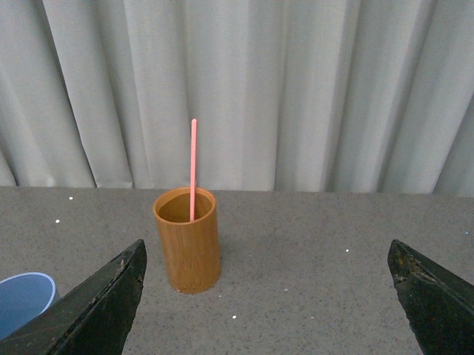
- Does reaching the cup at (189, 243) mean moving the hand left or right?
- Left.
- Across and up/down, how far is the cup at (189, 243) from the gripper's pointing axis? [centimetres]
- Left: 6.7 cm; down: 18.1 cm.
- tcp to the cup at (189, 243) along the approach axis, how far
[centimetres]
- 20.2 cm.
